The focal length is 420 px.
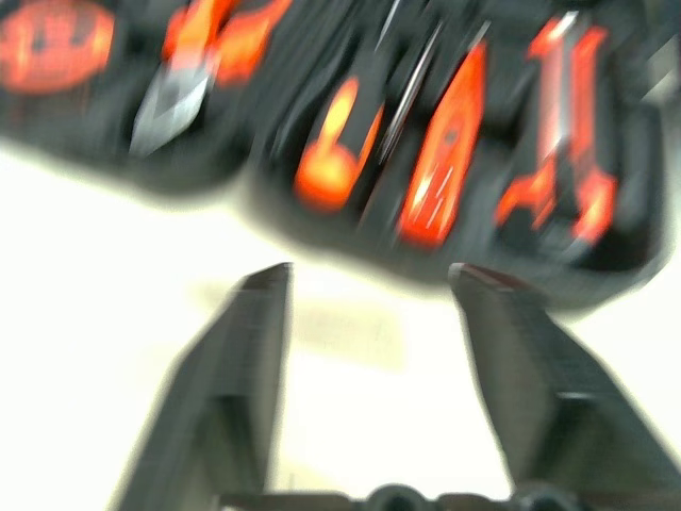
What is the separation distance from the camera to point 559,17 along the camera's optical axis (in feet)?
0.695

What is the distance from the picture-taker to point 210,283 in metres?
0.144

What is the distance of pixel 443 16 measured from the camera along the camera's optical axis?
21.2 cm

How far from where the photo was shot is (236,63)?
0.181 meters

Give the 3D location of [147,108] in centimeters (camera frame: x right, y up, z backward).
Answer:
(-7.6, 5.8, -16.8)

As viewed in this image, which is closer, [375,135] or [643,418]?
[643,418]

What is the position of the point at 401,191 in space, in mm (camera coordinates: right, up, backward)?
(25, 24, -160)

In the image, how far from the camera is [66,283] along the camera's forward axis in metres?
0.142

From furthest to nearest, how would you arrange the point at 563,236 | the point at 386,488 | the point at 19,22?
1. the point at 19,22
2. the point at 563,236
3. the point at 386,488

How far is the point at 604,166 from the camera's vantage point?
16.0 centimetres

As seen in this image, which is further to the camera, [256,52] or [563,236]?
[256,52]

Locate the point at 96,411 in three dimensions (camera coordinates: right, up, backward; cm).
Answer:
(-7.1, -4.7, -12.3)

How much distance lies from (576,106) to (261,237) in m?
0.141

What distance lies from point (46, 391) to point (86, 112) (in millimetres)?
104

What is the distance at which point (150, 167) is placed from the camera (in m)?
0.150

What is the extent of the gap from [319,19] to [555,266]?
0.504 feet

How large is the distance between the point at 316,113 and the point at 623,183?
0.122 metres

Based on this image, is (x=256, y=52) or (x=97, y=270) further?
(x=256, y=52)

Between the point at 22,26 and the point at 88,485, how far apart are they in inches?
7.43

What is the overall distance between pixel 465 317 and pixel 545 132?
100 mm

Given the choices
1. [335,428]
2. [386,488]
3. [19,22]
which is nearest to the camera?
[386,488]

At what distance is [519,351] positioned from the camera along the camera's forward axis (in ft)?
0.231

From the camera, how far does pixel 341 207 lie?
0.500 feet
